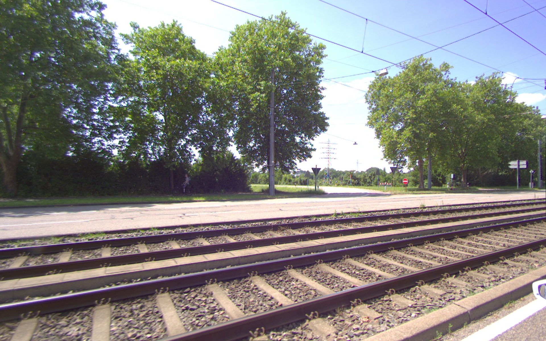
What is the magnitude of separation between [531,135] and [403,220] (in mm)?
61601

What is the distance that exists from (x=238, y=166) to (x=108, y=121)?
13.4 metres

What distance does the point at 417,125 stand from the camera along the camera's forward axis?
33803mm

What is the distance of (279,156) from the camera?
32.7 meters

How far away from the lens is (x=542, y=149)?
194ft

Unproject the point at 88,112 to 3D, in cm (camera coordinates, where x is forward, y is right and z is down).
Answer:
(1956, -1303, -406)

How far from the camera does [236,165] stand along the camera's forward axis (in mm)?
31663

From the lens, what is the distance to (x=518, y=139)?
53.9m

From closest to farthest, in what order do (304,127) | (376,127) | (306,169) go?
1. (304,127)
2. (376,127)
3. (306,169)

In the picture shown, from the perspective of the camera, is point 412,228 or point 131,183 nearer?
point 412,228

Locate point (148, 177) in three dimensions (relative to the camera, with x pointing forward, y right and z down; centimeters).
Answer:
(2591, -1170, 44)

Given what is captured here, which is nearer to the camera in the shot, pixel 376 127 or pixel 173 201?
pixel 173 201

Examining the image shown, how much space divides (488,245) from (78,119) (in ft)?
96.0

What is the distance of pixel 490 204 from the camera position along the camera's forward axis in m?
15.4

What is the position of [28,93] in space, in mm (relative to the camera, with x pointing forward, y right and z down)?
(21675, -19100, -5896)

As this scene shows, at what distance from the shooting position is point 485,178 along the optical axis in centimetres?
6297

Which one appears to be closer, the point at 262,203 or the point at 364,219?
the point at 364,219

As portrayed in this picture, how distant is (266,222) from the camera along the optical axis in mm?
8762

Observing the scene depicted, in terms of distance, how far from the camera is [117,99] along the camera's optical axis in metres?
24.4

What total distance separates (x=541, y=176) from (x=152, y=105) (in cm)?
8953

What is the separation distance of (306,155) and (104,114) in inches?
866

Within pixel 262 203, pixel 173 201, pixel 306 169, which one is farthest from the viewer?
pixel 306 169

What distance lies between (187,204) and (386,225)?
10.4 metres
